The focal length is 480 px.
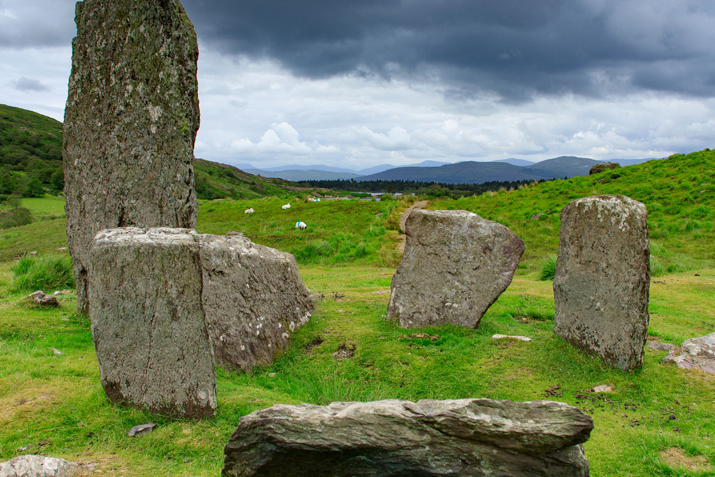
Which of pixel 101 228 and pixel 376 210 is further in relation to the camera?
pixel 376 210

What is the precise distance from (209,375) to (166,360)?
18.2 inches

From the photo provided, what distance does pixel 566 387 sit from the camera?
655 cm

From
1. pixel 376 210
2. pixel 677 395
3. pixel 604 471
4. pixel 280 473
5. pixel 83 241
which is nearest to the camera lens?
pixel 280 473

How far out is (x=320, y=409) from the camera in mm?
3501

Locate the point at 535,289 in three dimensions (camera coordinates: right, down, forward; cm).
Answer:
(490, 140, 1303)

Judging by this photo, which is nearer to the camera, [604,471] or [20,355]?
[604,471]

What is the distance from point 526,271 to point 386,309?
8.82m

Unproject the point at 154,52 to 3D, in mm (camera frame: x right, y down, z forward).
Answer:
(-3442, -3157, 8234)

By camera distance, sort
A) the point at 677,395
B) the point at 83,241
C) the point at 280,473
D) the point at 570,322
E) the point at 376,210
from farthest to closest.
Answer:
1. the point at 376,210
2. the point at 83,241
3. the point at 570,322
4. the point at 677,395
5. the point at 280,473

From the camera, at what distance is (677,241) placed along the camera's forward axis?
18869 millimetres

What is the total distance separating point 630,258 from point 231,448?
5.95m

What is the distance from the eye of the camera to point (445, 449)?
3.25 meters

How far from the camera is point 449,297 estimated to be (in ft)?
29.6

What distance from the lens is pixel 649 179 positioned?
27452mm

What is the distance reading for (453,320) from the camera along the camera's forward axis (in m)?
8.94

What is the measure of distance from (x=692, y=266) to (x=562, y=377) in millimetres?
12706

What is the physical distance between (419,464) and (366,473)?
38cm

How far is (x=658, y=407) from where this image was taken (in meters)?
5.89

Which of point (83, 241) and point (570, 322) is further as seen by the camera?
point (83, 241)

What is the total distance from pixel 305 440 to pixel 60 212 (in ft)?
171

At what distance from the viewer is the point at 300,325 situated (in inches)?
349

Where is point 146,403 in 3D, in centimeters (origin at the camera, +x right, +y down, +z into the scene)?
(-222, 174, 509)
